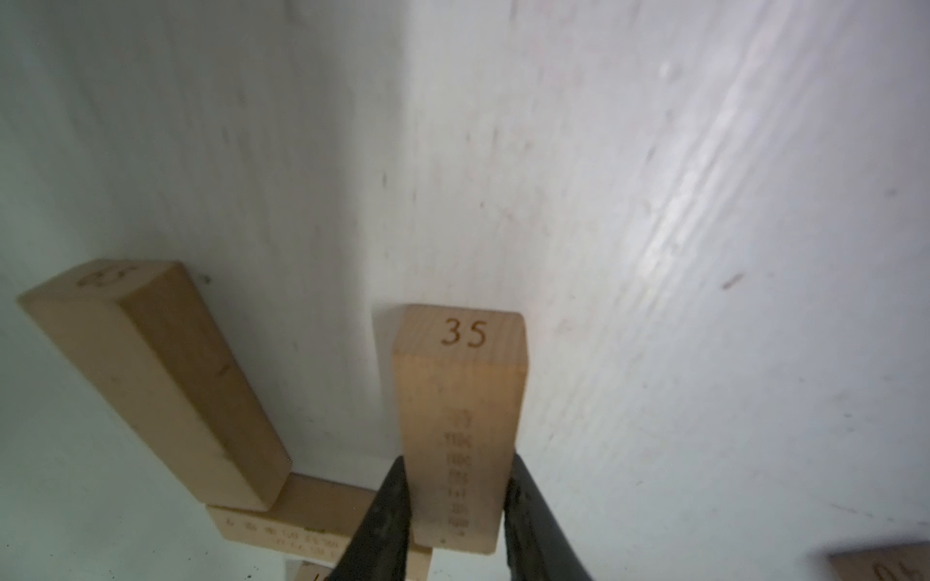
the block located at (x=124, y=315) grasp width - 3.1 cm
physical length of the block located at (x=124, y=315) - 7.5 cm
the block located at (x=124, y=315) depth (from camera) - 6.1 cm
